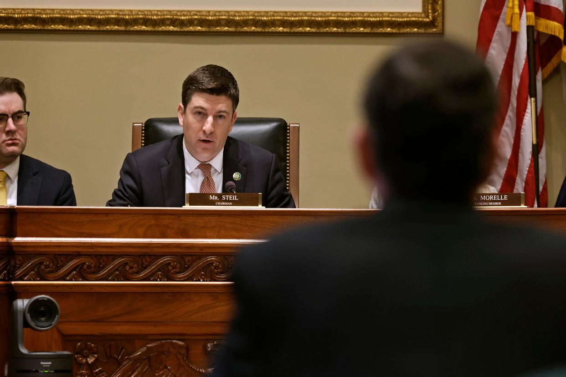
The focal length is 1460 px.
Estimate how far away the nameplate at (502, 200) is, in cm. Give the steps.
Endpoints: (473, 200), (524, 200)
Physical span ≈ 17.6 cm
Span in pixels = 524 - 473 = 51 px
Depth = focal length * physical span / span in pixels = 1460 * 17.6 / 51 = 503.8 cm
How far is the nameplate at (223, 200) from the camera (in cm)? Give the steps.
Endpoints: (185, 199), (261, 199)
Physical span ≈ 25.3 cm
Span in pixels = 261 - 185 = 76 px
Depth = focal length * physical span / span in pixels = 1460 * 25.3 / 76 = 486.0 cm
